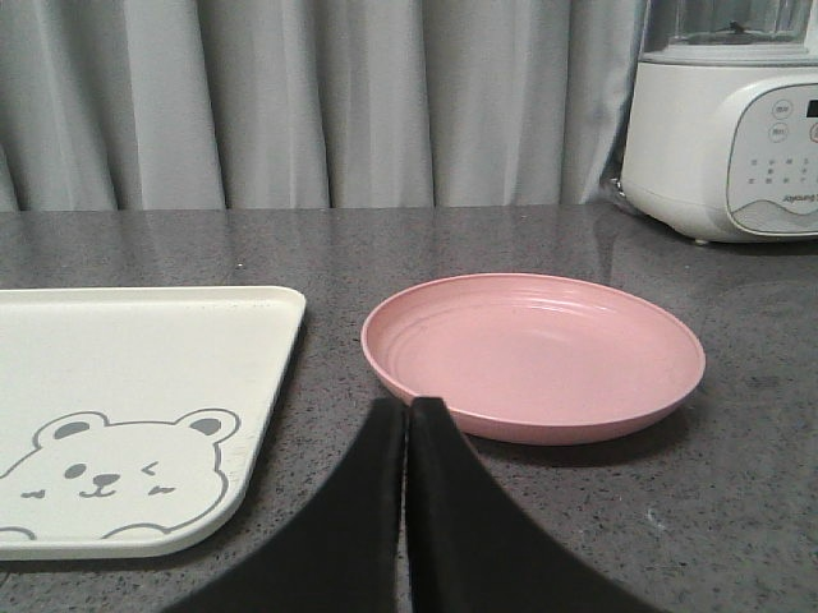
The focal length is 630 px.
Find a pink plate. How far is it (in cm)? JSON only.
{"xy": [534, 358], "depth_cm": 39.5}
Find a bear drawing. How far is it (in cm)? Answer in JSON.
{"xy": [97, 478], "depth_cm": 29.8}
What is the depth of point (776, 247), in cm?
61.0
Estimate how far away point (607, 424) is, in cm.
29.4
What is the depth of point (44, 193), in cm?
78.5
